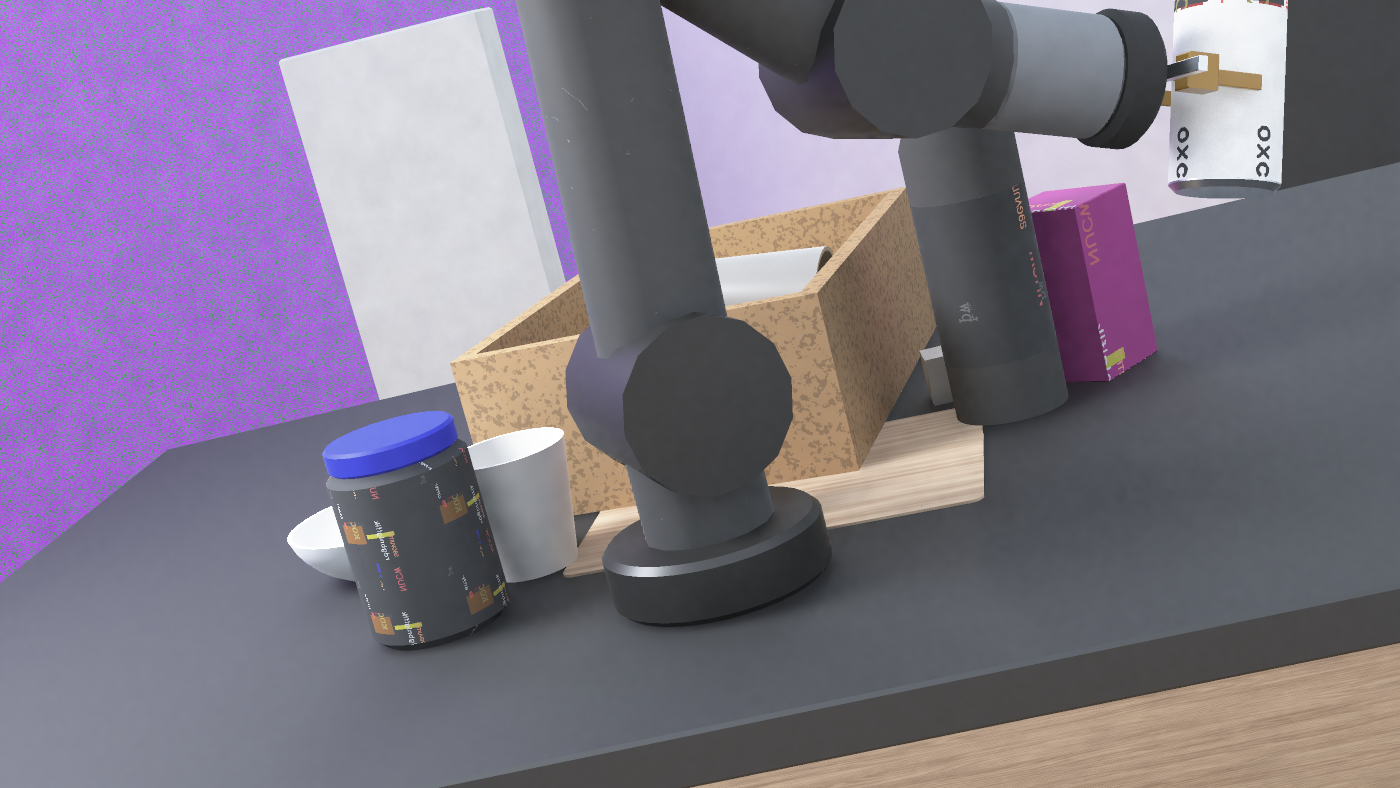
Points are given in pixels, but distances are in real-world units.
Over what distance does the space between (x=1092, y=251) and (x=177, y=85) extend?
2761 mm

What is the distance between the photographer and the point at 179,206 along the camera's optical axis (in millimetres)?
3549

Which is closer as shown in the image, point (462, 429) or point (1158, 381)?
point (1158, 381)

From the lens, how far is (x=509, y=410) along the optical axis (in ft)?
3.910

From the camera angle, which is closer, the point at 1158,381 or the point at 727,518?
the point at 727,518

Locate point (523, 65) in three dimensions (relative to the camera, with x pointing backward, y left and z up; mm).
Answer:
(-4274, 428, 797)

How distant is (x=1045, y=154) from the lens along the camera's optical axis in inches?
159.33

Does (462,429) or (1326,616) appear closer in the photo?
(1326,616)

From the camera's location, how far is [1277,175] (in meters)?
1.050

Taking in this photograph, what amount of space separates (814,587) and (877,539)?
6.7 centimetres

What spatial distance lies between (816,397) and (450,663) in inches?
11.81

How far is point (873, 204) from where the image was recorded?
1.460m

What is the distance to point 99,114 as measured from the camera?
3.423m

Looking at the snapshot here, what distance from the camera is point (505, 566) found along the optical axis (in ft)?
3.568

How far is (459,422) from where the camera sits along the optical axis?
5.213 ft

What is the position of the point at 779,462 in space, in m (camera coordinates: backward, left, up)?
(-1.152, -0.052, -0.045)

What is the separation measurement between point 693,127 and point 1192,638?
3.975m
